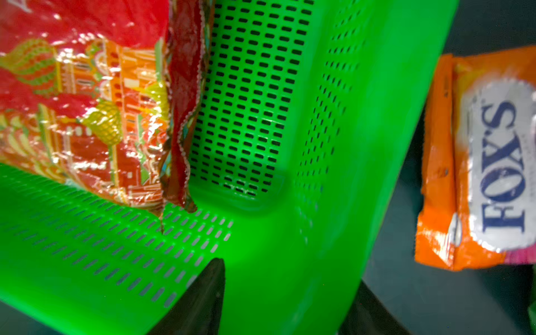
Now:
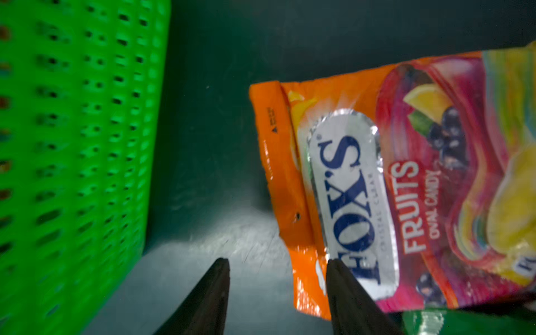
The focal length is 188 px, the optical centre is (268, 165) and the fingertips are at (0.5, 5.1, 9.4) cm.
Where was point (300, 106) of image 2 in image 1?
[467, 76]
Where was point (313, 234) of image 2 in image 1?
[456, 187]
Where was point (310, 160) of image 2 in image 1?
[471, 121]
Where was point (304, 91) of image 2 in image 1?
[471, 64]
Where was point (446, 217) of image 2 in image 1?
out of view
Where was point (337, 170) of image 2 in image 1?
[496, 129]
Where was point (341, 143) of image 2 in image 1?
[500, 107]
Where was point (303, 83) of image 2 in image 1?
[468, 58]
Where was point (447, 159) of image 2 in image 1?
out of view
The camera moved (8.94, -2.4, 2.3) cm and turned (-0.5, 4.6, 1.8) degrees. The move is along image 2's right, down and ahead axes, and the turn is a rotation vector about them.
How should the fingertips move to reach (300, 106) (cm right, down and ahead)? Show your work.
Match in image 1: (467, 76)
Lens distortion: small
With the camera's turn undone = (467, 76) rotated by (0.5, -4.6, -1.8) degrees = (436, 75)
Disparity in x = 436 - 300 = 136 px
Pixels from centre = 436 - 268 = 168 px
Depth = (focal length * move right - pixels from centre * move ahead) / disparity = (188 * 8.94 - 168 * 2.3) / 136 = (1680.72 - 386.4) / 136 = 1294.32 / 136 = 9.5 cm
Right of the camera: about 1.6 cm
Down from the camera: about -2.7 cm
Offset = (right, down, depth) - fingertips = (1.6, -2.7, 9.5) - (0.5, 5.1, 9.4) = (1.1, -7.8, 0.1) cm
Would closing now pinch that exact spot? no
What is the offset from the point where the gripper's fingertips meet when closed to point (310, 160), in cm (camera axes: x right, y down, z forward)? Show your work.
Match in image 1: (471, 121)
Lens distortion: small
With the camera's turn undone = (471, 121) rotated by (0.5, -4.6, -1.8) degrees = (440, 117)
Disparity in x = 440 - 310 = 130 px
Pixels from centre = 440 - 268 = 172 px
Depth = (focal length * move right - pixels from centre * move ahead) / disparity = (188 * 8.94 - 172 * 2.3) / 130 = (1680.72 - 395.6) / 130 = 1285.12 / 130 = 9.9 cm
Right of the camera = (x - centre x) * depth / focal length = (310 - 268) * 9.9 / 188 = 2.2 cm
Down from the camera = (y - centre y) * depth / focal length = (160 - 165) * 9.9 / 188 = -0.3 cm
Offset = (right, down, depth) - fingertips = (2.2, -0.3, 9.9) - (0.5, 5.1, 9.4) = (1.7, -5.4, 0.5) cm
Would closing now pinch that exact spot? no
